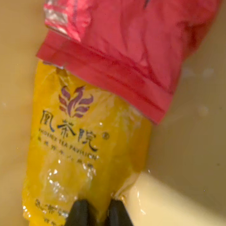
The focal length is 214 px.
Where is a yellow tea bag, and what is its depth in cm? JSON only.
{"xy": [81, 151], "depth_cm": 8.7}
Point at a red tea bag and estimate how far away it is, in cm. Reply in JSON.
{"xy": [127, 0], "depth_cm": 6.5}
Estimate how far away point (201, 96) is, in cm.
9.0
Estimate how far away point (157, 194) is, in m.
0.111
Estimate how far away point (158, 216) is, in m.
0.114
